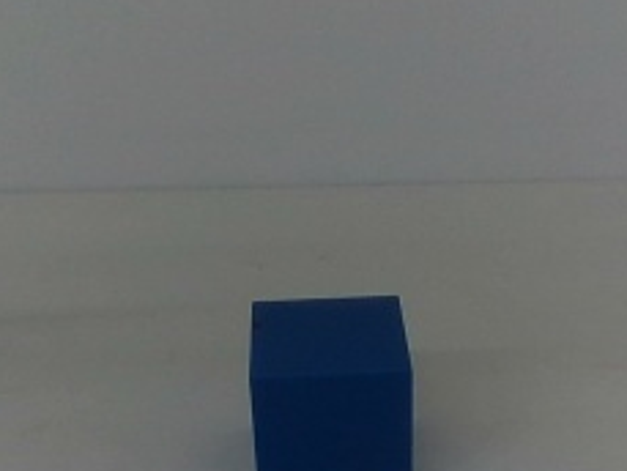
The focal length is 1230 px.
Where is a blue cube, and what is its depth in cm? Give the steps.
Position in the image: (332, 412)
Edges: (254, 405), (412, 397)
Size in the image = √((412 − 254)² + (405 − 397)²) = 158 px
Real size ≈ 4.9 cm
Depth = focal length × real size / size in the image = 1230 × 4.9 / 158 = 38.1 cm
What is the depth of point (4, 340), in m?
0.51
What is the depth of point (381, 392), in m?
0.38
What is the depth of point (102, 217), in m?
0.62
